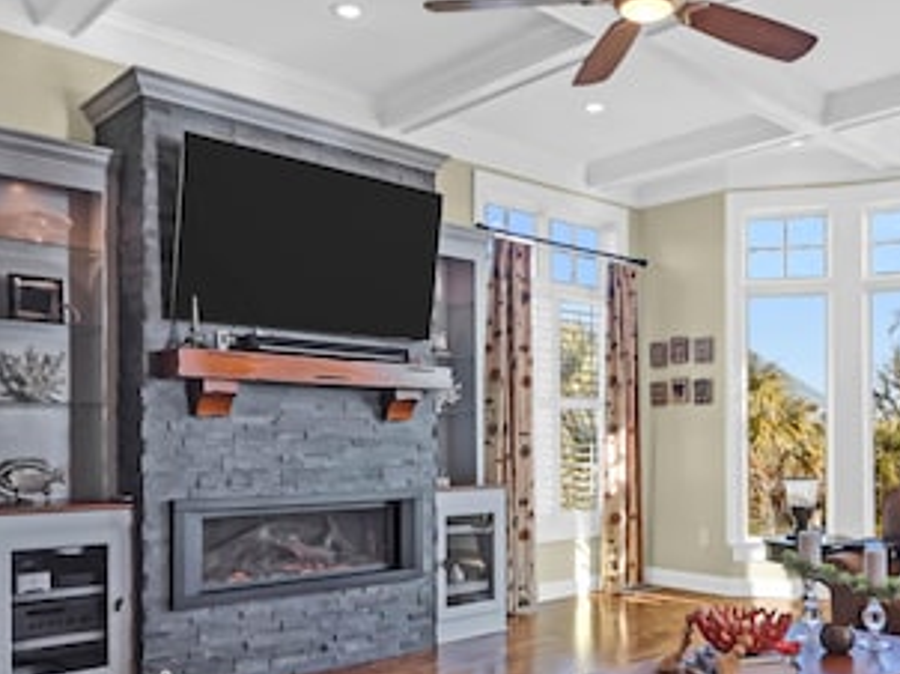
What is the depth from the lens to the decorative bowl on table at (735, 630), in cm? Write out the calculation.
Edge pixels: (686, 626), (791, 634)
Physical size across the line of sight ≈ 32.6 cm
Apparent size = √((791 - 686)² + (634 - 626)²) = 105 px
Focal length ≈ 980 px
Distance from the camera = focal length × physical size / apparent size = 980 × 32.6 / 105 = 304.3 cm
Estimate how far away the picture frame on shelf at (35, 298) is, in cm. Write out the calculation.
Edge pixels: (6, 298), (64, 298)
Physical size across the line of sight ≈ 25.8 cm
Apparent size = 64 - 6 = 58 px
Distance from the camera = focal length × physical size / apparent size = 980 × 25.8 / 58 = 435.9 cm
